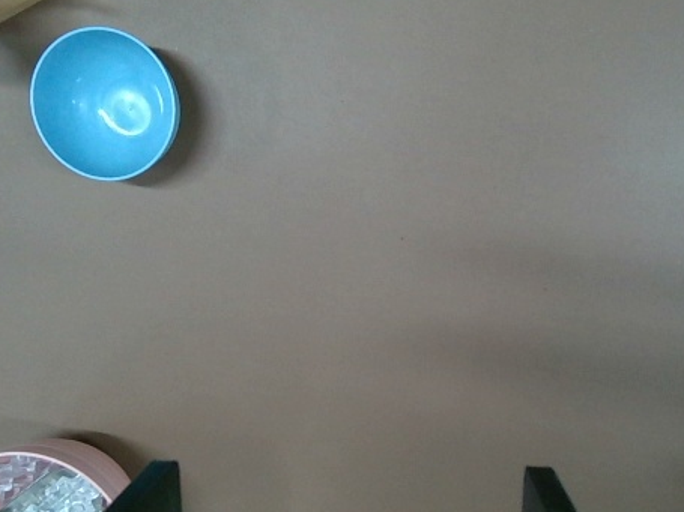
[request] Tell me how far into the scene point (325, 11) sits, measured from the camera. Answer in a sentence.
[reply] Point (325, 11) appears at a camera distance of 568 millimetres.
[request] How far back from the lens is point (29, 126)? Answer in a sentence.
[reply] The camera is separated from point (29, 126) by 616 millimetres.
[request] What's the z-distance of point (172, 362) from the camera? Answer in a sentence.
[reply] Relative to the camera, point (172, 362) sits at a depth of 639 millimetres.
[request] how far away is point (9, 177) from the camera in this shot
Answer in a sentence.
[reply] Point (9, 177) sits 627 millimetres from the camera.
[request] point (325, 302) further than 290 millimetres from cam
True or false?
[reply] true
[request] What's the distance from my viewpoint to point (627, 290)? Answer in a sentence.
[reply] The camera sees point (627, 290) at a depth of 576 millimetres.
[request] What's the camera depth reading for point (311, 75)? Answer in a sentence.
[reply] Point (311, 75) lies at roughly 578 millimetres from the camera.
